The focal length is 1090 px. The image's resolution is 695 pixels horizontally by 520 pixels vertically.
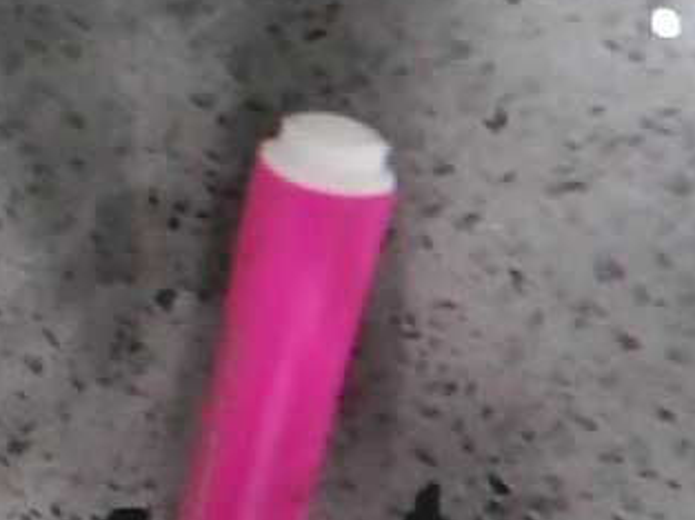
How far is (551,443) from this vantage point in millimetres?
136

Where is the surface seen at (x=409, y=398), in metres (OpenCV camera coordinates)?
(0.008, 0.017, 0.137)

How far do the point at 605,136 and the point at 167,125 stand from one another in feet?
0.167

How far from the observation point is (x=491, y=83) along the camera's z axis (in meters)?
0.125

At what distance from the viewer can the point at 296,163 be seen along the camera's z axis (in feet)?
0.378

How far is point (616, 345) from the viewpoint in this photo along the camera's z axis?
131mm

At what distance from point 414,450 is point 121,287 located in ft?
0.140

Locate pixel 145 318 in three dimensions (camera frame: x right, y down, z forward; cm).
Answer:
(-2.6, 0.8, 14.0)

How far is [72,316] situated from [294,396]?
3.7 cm

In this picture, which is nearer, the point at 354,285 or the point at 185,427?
the point at 354,285

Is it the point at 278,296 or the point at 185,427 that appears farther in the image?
the point at 185,427

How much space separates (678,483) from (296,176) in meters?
0.061

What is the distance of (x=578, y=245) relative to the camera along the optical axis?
5.05 inches

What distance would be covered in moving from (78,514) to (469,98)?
78 mm

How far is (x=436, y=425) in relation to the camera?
0.451 feet

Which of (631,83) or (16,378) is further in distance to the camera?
(16,378)

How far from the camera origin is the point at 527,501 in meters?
0.138

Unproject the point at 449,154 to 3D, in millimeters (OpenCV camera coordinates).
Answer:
(12, -12, 128)

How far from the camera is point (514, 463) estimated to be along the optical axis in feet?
0.450

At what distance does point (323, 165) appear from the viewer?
115mm

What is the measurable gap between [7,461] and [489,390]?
2.64 inches
